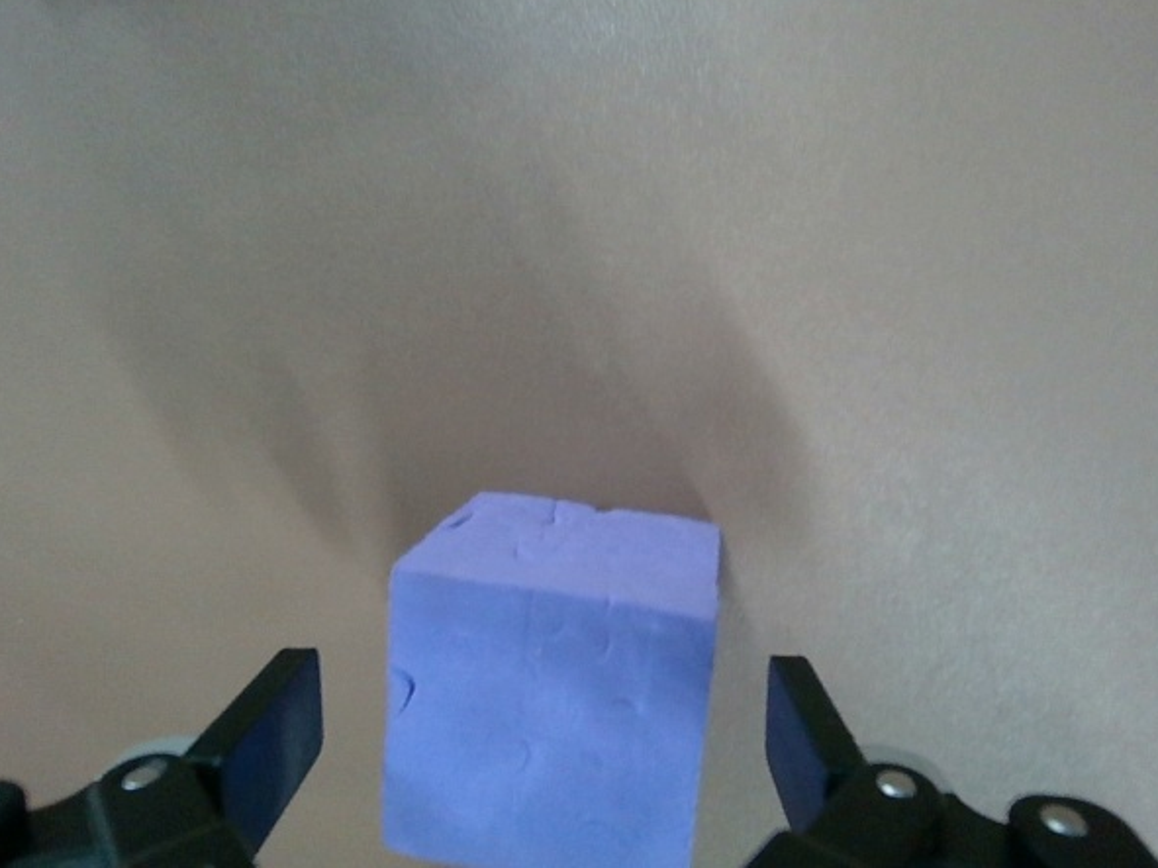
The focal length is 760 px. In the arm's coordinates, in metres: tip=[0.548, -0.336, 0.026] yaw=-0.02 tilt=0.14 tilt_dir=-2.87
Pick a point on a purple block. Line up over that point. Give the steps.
Purple block: pixel (553, 680)
Spot straight below the gripper: (546, 693)
Offset right in the image ≈ 0.008 m
Offset up in the image ≈ 0.017 m
Image right, in the arm's axes = (cos(yaw), sin(yaw)) = (cos(-0.02), sin(-0.02)) = (1.000, -0.020)
Image up, in the arm's axes = (-sin(yaw), cos(yaw)) = (0.020, 1.000)
Move = offset right × image right + offset up × image up = 0.008 × (1.000, -0.020) + 0.017 × (0.020, 1.000) = (0.008, 0.017) m
New position = tip + move = (0.548, -0.336) + (0.008, 0.017) = (0.556, -0.319) m
Distance to move = √(0.008² + 0.017²) = 0.019 m
Lined up to begin with (within 0.02 m)? 0.019 < 0.02, so yes
